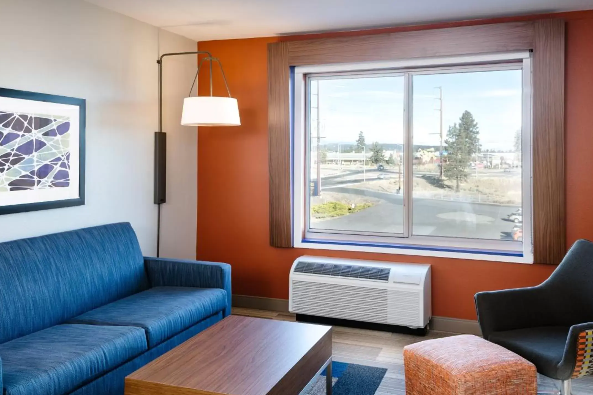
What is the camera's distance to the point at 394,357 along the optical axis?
148 inches

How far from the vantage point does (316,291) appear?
442 cm

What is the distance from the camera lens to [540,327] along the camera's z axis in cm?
316

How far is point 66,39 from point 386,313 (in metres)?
3.07

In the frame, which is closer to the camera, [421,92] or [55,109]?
[55,109]

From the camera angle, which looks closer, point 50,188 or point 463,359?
point 463,359

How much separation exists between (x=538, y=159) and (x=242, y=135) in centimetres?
251

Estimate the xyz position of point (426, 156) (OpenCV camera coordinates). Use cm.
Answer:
(110, -34, 446)

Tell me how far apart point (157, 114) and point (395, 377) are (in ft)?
9.39

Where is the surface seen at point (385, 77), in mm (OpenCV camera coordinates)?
(774, -1044, 4558)

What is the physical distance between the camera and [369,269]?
14.1 feet

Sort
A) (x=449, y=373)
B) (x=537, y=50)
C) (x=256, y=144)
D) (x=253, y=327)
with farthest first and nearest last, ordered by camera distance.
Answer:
1. (x=256, y=144)
2. (x=537, y=50)
3. (x=253, y=327)
4. (x=449, y=373)

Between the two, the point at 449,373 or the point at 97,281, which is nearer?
the point at 449,373

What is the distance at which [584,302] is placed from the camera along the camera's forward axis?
3.21 metres

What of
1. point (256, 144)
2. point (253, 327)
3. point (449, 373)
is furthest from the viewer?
point (256, 144)

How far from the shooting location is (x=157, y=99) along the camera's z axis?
15.0ft

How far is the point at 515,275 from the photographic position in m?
4.08

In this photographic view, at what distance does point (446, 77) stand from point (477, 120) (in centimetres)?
44

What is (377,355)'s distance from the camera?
3792 mm

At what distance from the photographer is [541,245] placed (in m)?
3.93

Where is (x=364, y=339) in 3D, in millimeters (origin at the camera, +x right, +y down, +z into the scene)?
(527, 1091, 4117)

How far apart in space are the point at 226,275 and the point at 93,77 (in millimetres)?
1736

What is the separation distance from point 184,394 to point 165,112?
117 inches
